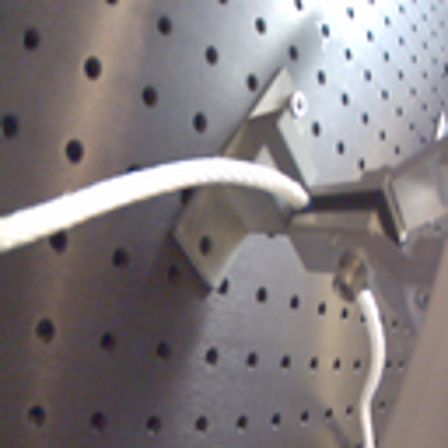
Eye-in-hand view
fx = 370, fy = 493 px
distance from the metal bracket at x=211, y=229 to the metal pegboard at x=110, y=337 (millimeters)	53
